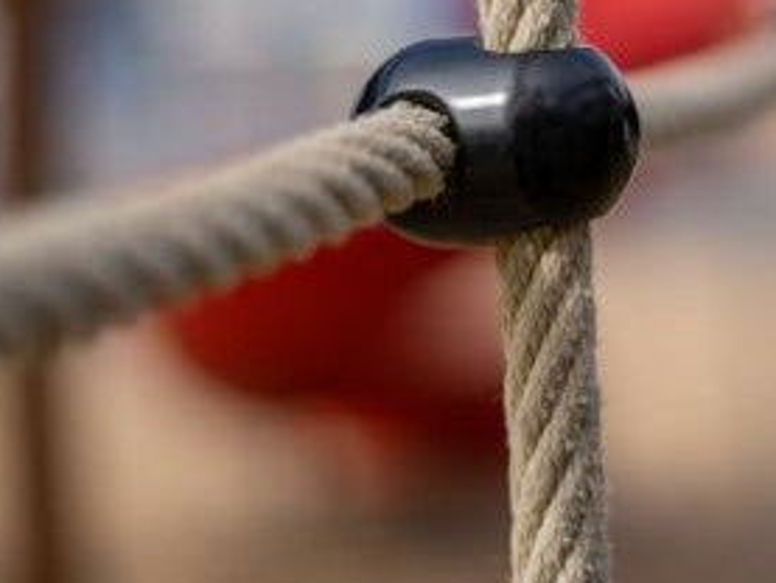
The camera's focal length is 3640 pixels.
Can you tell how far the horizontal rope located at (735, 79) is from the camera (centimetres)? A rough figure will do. 90 centimetres
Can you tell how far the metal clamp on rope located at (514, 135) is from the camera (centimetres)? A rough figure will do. 68 centimetres
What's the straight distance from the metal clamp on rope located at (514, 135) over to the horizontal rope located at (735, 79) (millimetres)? 223 millimetres
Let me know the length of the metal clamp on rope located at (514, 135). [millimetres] 54 millimetres
